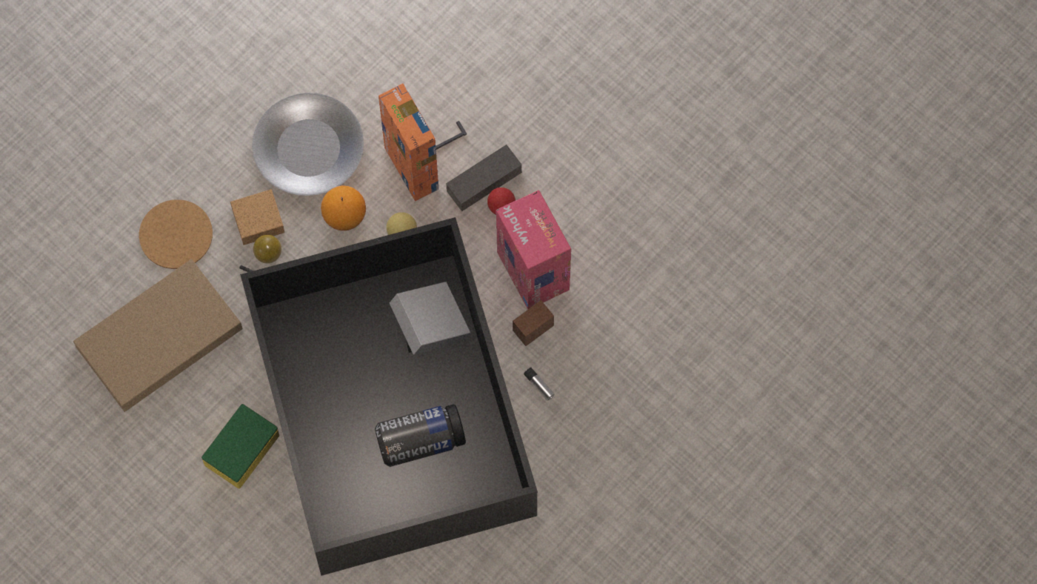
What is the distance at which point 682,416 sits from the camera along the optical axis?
3878 mm

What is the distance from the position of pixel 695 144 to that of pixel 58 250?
0.902m

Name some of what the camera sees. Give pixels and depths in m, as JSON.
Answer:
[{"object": "ball", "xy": [499, 198], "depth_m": 3.946}, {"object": "plate", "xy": [307, 144], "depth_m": 4.013}]

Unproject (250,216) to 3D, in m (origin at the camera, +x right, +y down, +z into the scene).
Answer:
(-0.371, -0.105, 3.950)

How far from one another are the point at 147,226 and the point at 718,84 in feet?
2.723

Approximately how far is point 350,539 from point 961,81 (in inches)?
43.57

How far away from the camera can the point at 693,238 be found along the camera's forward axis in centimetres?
396.8

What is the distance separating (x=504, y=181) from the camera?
13.084 ft

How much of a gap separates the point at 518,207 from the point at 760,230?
14.76 inches

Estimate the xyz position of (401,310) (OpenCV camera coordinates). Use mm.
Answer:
(-158, 26, 3855)

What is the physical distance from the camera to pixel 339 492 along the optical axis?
383.9 centimetres

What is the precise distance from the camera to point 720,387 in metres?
3.892

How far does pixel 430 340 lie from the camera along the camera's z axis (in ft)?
12.603

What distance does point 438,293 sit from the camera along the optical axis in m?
3.884

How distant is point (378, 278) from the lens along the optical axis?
3.945 m
